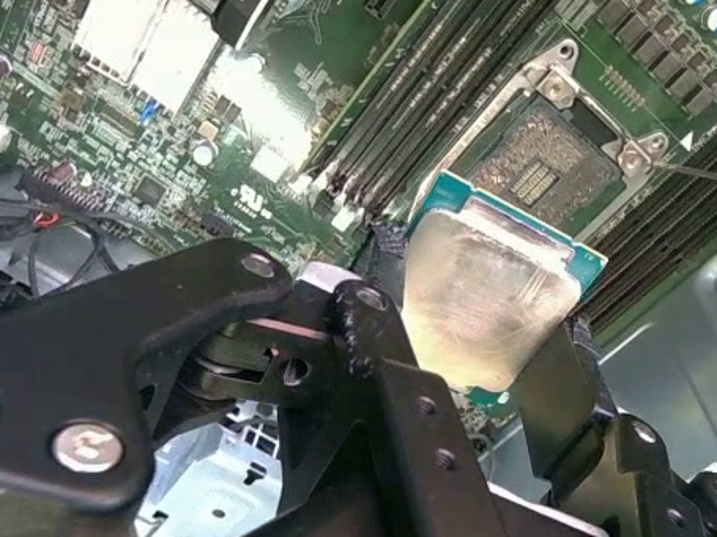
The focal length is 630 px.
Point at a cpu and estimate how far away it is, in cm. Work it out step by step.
Pixel: (482, 292)
Edge pixels: (405, 253), (550, 333)
Span in the image = √((550 - 405)² + (333 - 253)²) = 166 px
True span ≈ 4.1 cm
Distance from the camera = focal length · true span / span in the image = 630 · 4.1 / 166 = 15.6 cm
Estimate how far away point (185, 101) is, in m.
0.26
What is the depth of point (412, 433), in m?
0.08
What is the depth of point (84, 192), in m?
0.28
